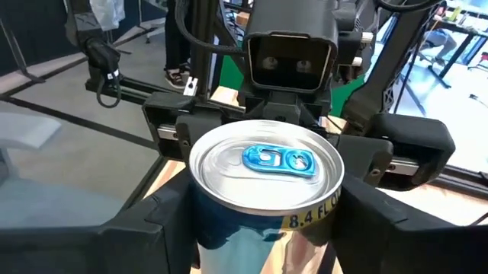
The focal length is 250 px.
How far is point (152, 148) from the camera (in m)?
1.705
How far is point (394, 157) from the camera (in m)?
0.146
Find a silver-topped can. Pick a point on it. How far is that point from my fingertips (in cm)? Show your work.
Where the fingertips would meet: pixel (267, 176), depth ≈ 10.9 cm
Silver-topped can: pixel (267, 167), depth ≈ 8.4 cm
Ahead = object depth - fingertip depth = 8.4 - 10.9 = -2.5 cm
Right of the fingertips ≈ -0.2 cm
Down from the fingertips ≈ -0.7 cm
Total distance = √(ahead² + right² + down²) = √((-2.5)² + (-0.2)² + (-0.7)²) = 2.6 cm
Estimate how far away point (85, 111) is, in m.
1.888
